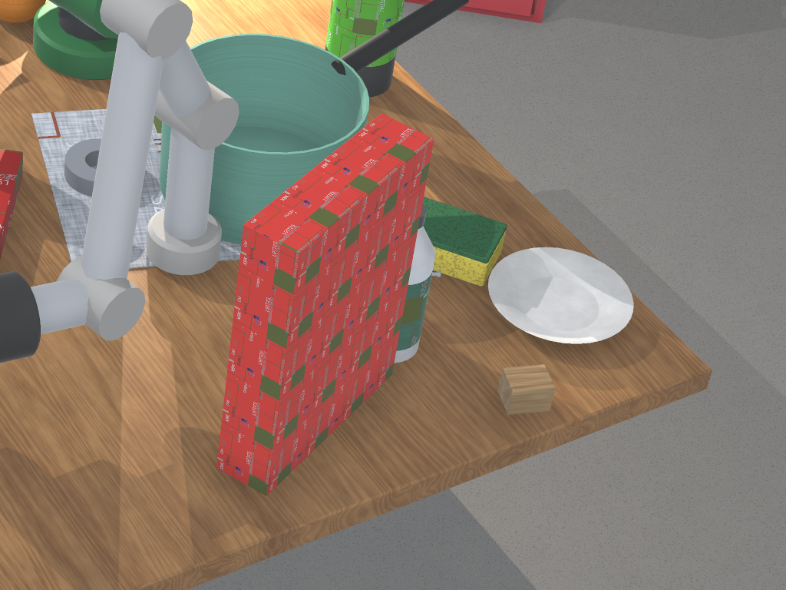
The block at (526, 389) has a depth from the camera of 195 cm.
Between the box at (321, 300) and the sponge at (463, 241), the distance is 36 cm.
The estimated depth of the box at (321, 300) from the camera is 176 cm.
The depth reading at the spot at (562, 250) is 214 cm.
